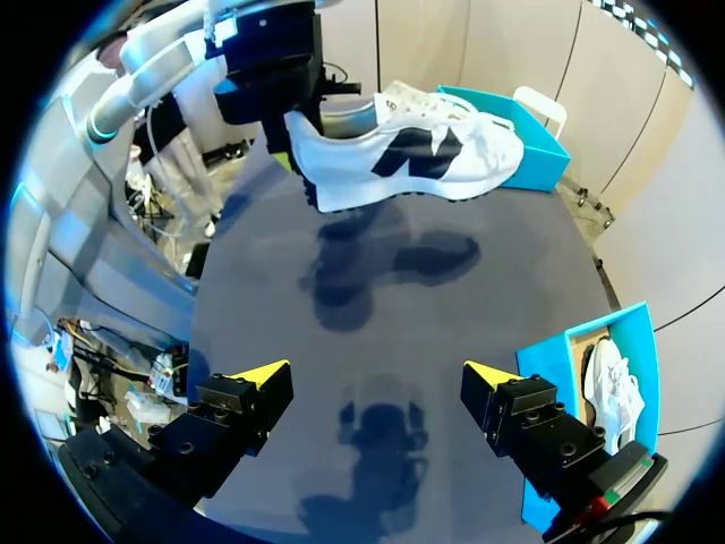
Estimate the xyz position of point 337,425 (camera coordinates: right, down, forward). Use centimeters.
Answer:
(-6.5, 23.3, 32.5)

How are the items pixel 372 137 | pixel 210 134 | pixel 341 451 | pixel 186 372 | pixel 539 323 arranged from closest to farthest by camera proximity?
pixel 372 137 < pixel 341 451 < pixel 539 323 < pixel 186 372 < pixel 210 134

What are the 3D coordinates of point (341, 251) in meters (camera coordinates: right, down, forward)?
(-0.070, -0.054, 0.461)

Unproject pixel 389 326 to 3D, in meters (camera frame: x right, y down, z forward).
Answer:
(0.019, 0.081, 0.395)

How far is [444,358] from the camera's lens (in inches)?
14.50

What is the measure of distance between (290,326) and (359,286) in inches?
5.70

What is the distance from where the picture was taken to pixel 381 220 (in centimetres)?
49.1

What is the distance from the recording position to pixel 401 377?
358 millimetres

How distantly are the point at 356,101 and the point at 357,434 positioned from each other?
42.74 inches

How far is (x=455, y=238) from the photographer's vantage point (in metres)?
0.468

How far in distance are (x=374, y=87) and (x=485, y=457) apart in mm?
2010

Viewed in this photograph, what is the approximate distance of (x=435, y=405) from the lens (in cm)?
33.5

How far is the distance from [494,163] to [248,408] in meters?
0.302

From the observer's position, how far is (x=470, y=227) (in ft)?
1.576

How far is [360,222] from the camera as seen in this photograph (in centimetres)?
49.0

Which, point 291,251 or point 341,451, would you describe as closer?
point 341,451

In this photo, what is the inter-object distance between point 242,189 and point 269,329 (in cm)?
42.2

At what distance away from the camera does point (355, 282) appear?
0.431 m

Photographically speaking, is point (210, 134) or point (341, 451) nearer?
point (341, 451)

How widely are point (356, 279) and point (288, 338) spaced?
0.534 feet

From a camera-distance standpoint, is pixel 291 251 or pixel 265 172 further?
pixel 265 172

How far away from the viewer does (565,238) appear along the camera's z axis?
1.542ft

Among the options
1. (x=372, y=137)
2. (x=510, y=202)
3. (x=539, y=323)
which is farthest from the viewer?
(x=510, y=202)
